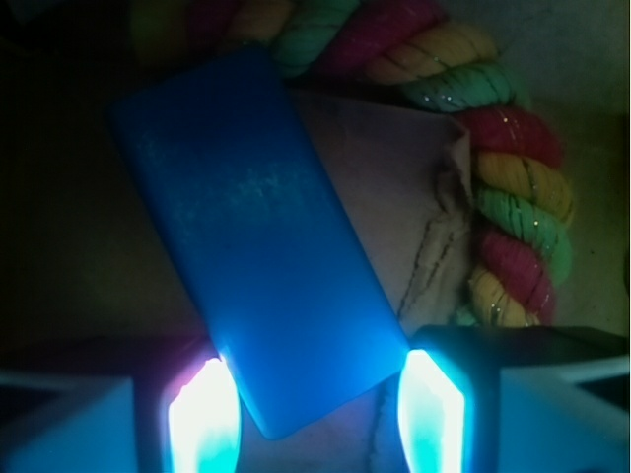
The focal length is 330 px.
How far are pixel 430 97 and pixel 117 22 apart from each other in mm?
67

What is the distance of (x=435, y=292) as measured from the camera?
69mm

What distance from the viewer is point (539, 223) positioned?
0.197ft

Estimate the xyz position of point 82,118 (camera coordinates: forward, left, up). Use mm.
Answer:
(71, 50, 28)

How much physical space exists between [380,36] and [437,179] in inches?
1.25

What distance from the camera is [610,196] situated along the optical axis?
74mm

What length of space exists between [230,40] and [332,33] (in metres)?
0.02

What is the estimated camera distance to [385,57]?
6.2cm

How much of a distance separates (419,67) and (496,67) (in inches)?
0.60

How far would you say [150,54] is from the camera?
63mm

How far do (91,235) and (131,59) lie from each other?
0.04 m

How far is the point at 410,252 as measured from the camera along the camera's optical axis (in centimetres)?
7.1

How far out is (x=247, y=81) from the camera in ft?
0.19

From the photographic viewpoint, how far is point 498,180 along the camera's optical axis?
2.46 inches

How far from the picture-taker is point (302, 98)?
72 mm

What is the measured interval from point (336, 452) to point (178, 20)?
9.3cm

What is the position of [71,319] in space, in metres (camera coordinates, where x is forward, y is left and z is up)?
(0.070, 0.051, -0.018)

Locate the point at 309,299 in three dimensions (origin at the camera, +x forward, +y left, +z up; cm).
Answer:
(5.6, -0.2, -1.0)
